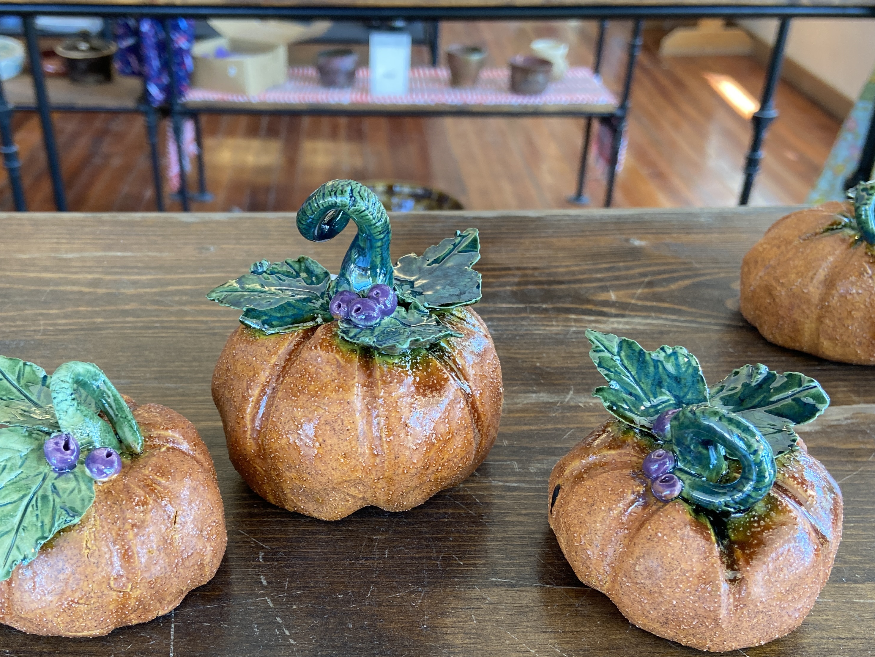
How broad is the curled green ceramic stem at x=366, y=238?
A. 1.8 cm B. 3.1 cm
B.
